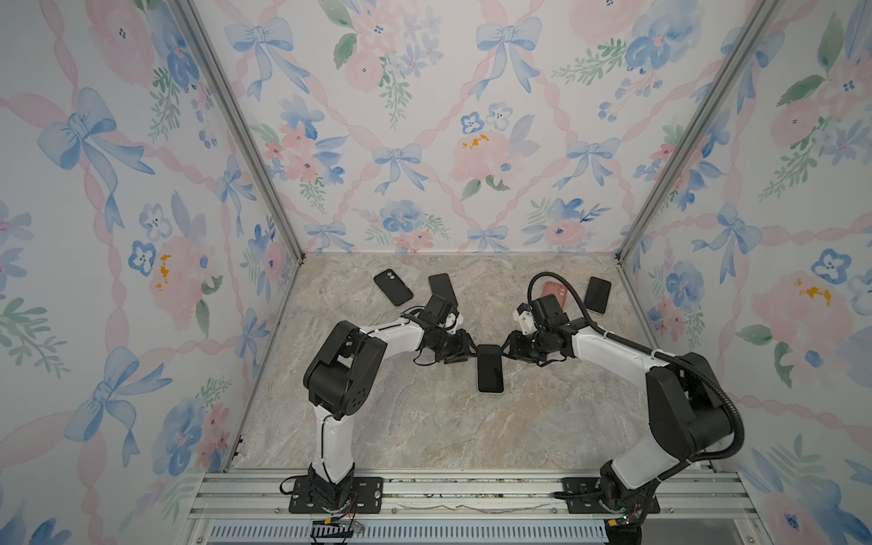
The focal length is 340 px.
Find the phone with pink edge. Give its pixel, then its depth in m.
(437, 282), 1.156 m
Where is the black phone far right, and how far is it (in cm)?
(596, 297), 111.5 cm
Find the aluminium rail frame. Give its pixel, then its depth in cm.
(419, 507), 74.6 cm
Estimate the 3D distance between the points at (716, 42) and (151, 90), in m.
1.19
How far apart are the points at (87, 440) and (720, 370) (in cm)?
125.9
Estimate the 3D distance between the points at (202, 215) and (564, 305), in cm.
101.6
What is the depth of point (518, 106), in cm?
87.6
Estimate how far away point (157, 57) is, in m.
0.65
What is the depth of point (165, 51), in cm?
66.9
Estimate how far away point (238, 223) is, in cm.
91.6
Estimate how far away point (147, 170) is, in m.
0.61
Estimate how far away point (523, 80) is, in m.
0.84
